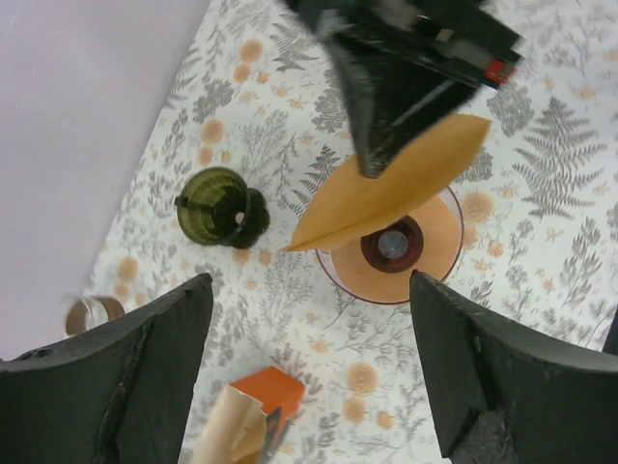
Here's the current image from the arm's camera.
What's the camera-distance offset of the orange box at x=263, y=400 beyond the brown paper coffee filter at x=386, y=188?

The orange box at x=263, y=400 sits 0.175 m further back.

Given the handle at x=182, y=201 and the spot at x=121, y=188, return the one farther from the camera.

The spot at x=121, y=188, by depth.

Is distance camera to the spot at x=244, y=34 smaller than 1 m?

Yep

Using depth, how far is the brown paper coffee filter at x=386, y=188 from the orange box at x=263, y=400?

Roughly 0.285 m.

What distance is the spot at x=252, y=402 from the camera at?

I'd say 0.392 m.

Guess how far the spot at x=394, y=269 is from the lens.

Looks like 0.356 m.

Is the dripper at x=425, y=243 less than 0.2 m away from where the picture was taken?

Nope

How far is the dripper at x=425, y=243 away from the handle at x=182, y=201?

About 0.327 m apart.

